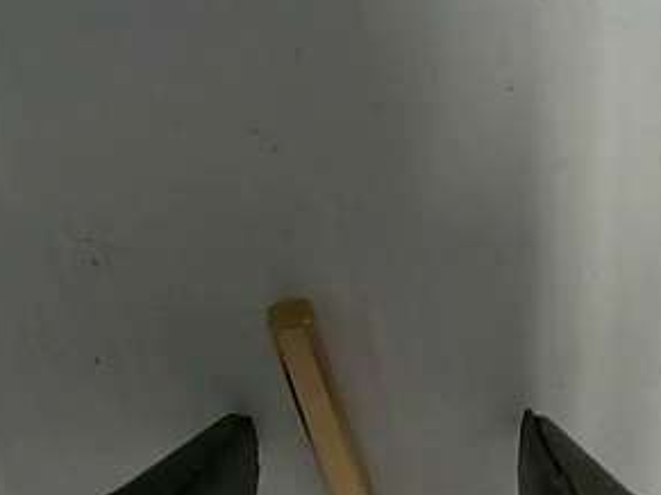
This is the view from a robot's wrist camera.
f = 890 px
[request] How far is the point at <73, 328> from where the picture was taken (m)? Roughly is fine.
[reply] 0.14 meters.
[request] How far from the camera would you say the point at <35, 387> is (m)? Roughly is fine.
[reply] 0.15 meters.
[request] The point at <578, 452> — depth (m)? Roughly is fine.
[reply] 0.12 meters.
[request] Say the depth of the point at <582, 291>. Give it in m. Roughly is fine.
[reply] 0.13 meters.
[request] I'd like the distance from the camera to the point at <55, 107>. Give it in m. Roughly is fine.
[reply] 0.12 meters.
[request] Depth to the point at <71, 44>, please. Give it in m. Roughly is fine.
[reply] 0.12 meters.
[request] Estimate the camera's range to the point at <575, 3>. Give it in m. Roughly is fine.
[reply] 0.11 meters.
